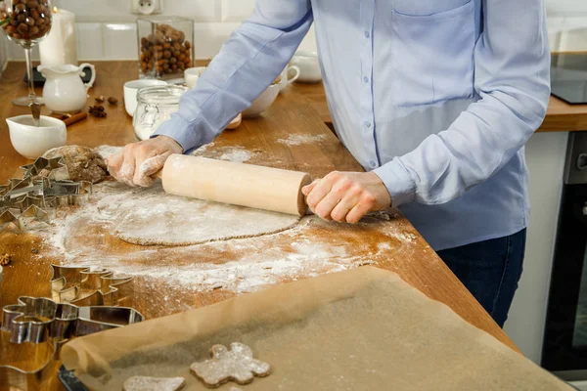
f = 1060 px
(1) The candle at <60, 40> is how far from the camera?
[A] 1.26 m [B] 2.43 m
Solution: [B]
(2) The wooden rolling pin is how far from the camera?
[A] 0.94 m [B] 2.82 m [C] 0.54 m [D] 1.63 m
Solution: [D]
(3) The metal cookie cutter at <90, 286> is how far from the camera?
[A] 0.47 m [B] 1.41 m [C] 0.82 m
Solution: [B]
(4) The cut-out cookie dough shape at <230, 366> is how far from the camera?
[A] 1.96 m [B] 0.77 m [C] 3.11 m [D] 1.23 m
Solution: [D]
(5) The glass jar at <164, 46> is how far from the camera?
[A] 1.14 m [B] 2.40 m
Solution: [B]
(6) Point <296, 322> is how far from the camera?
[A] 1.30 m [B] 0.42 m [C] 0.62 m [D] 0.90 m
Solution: [A]
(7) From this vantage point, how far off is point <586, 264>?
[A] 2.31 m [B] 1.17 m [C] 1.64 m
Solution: [A]
